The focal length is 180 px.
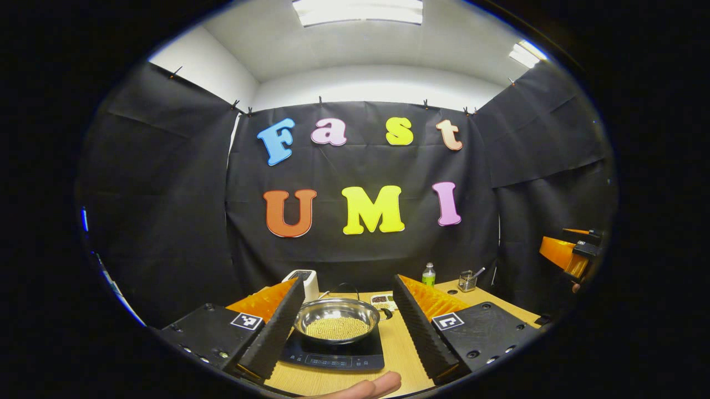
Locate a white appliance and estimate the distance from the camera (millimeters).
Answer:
(312,288), 639 millimeters

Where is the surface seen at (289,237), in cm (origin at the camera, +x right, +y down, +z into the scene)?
(-34.7, 21.6, 90.1)

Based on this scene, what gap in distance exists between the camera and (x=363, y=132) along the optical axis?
3.405 ft

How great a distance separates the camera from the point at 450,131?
1033 mm

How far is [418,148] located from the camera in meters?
1.040

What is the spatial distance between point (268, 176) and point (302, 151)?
0.859 ft

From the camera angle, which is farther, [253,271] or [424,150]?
[424,150]

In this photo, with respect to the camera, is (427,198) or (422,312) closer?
(422,312)

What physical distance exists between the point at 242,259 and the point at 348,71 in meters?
2.266

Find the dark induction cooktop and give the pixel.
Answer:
(333,354)

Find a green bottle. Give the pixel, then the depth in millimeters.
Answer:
(429, 274), 638 millimeters

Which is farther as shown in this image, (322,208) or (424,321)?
(322,208)

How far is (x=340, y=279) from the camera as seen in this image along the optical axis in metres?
0.871

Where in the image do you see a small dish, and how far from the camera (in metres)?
(383, 302), 0.641 metres

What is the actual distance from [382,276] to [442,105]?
1539 mm

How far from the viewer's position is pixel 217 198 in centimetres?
79.9

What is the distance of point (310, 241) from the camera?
0.907 m

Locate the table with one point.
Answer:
(399, 354)

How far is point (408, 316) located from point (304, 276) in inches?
27.08

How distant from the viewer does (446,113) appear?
1.072 meters

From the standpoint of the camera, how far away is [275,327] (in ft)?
0.214

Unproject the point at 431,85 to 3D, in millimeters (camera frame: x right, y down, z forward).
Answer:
(822, -1396, 1327)
